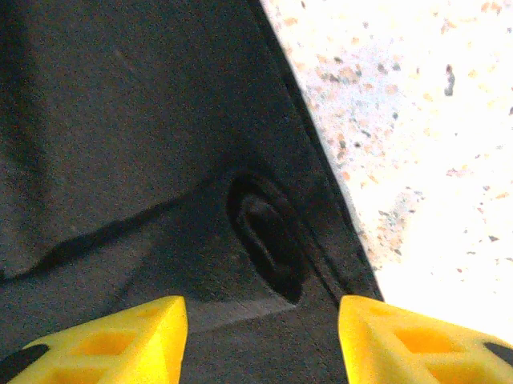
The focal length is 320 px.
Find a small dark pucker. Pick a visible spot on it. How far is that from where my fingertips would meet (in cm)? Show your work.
Where the fingertips would meet: pixel (262, 311), depth ≈ 9.3 cm
Small dark pucker: pixel (268, 241), depth ≈ 10.9 cm
Forward = object depth − fingertip depth = 10.9 − 9.3 = 1.6 cm
Right of the fingertips ≈ 0.2 cm
Down from the fingertips ≈ -1.9 cm
Total distance = √(forward² + right² + down²) = √(1.6² + 0.2² + (-1.9)²) = 2.5 cm
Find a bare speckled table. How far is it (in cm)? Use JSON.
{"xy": [417, 120], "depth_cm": 8.7}
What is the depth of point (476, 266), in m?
0.095
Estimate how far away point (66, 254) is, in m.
0.131
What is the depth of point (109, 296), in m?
0.132
